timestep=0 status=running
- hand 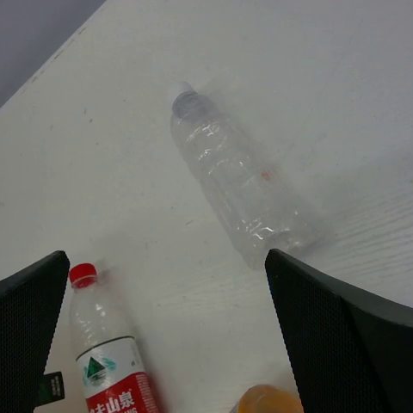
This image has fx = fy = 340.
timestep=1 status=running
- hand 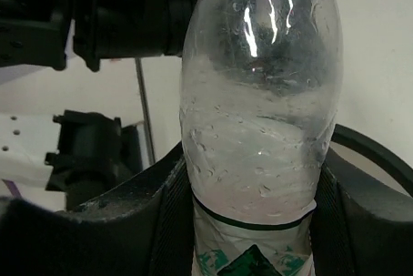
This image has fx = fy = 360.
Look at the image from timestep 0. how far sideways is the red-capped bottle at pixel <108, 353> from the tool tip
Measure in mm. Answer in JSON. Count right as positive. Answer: {"right_mm": -58}
